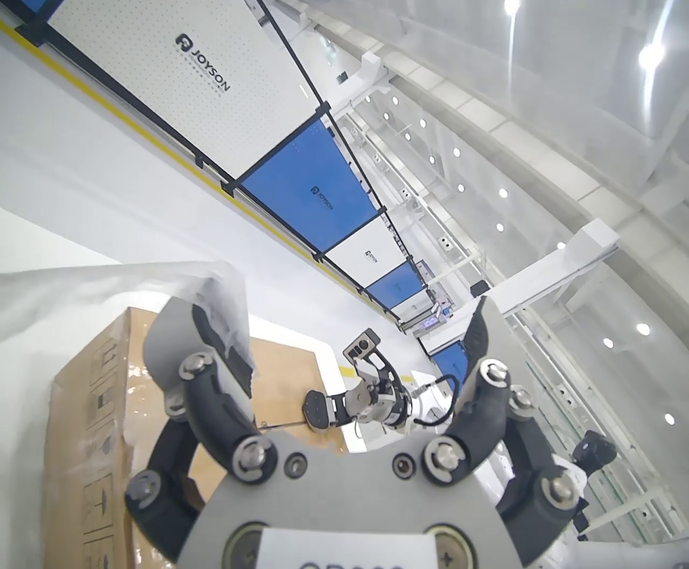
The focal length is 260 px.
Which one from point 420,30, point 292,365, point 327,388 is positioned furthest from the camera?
point 420,30

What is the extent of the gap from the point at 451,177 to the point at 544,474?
8.841 meters

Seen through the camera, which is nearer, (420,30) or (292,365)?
(292,365)

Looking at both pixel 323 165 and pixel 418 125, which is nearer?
pixel 323 165

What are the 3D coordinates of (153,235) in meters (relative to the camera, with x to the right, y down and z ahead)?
(-1.078, -0.274, 1.364)

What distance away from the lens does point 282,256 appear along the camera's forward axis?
8.715 ft

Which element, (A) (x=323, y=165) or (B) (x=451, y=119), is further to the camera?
(B) (x=451, y=119)

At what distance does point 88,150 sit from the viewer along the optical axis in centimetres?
124.2

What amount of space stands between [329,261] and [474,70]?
576.9cm

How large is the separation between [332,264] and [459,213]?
18.804 feet

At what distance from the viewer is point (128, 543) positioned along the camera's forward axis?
0.142 meters

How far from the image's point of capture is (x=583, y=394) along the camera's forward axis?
625.1cm

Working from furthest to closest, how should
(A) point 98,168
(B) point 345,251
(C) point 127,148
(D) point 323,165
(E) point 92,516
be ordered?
(B) point 345,251
(D) point 323,165
(C) point 127,148
(A) point 98,168
(E) point 92,516

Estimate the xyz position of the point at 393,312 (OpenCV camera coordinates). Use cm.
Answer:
(101.8, 64.2, 601.0)

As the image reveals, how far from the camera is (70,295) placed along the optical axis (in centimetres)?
32.6

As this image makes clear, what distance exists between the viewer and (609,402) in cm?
581.0

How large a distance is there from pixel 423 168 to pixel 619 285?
229.18 inches

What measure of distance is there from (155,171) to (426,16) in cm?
726.7

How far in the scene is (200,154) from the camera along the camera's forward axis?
2.070 meters

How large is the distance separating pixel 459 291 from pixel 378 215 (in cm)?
530.4

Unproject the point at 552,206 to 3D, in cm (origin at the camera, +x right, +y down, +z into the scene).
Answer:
(507.9, -197.6, 625.4)

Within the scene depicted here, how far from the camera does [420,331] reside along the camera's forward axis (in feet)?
23.914

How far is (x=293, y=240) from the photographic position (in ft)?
10.348
